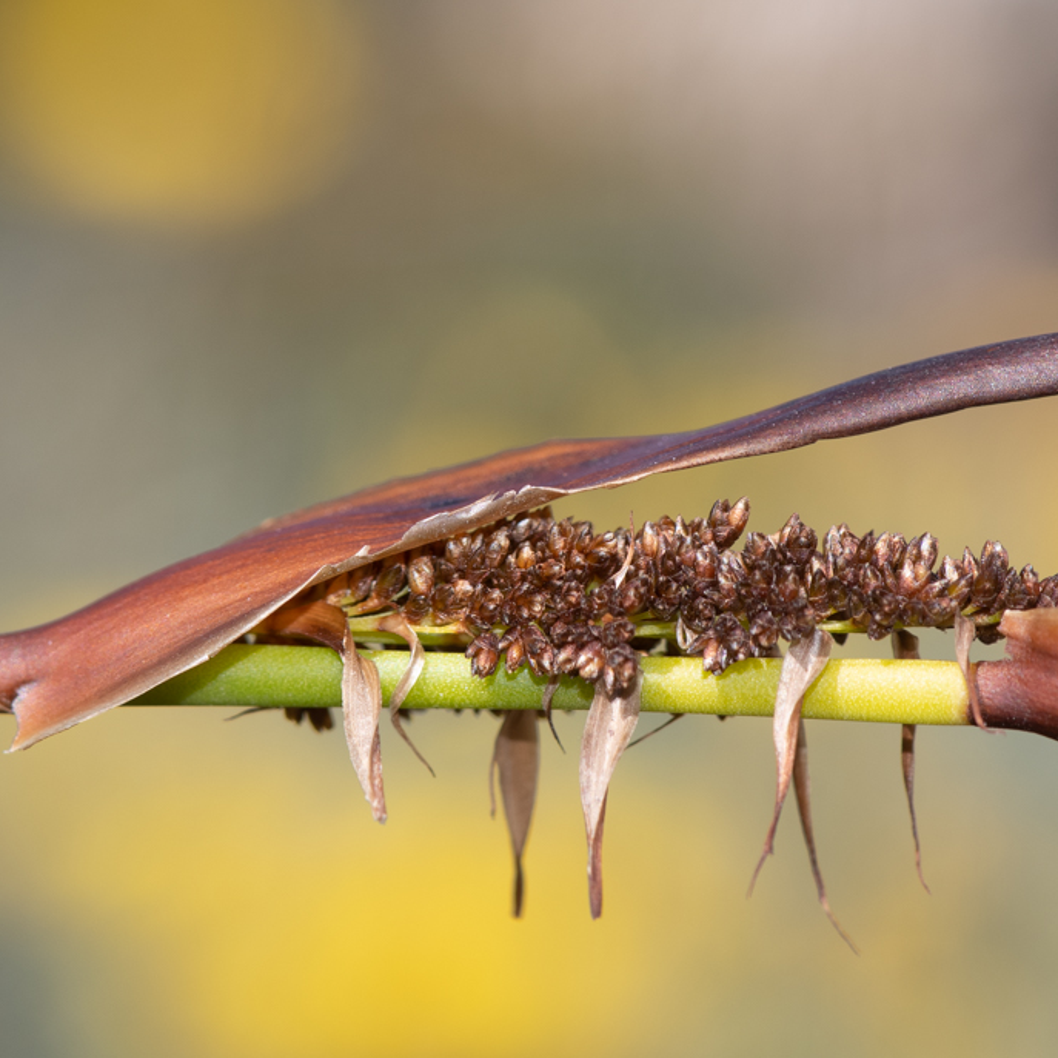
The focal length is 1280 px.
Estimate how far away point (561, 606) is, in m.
0.067
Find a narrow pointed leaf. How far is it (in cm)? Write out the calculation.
Position in the image: (792, 724)
Edge pixels: (752, 893), (816, 629)
Apparent size = sqrt((816 - 752)**2 + (893 - 629)**2) = 272 px
Actual size ~ 1.4 cm
Distance from the camera = focal length * actual size / apparent size = 1280 * 1.4 / 272 = 6.6 cm
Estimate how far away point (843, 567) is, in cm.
6.6
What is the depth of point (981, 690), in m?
0.063
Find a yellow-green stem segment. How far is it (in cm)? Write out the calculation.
Position in the image: (570, 695)
Edge pixels: (145, 695), (964, 695)
Apparent size = 964 - 145 = 819 px
Actual size ~ 4.3 cm
Distance from the camera = focal length * actual size / apparent size = 1280 * 4.3 / 819 = 6.7 cm
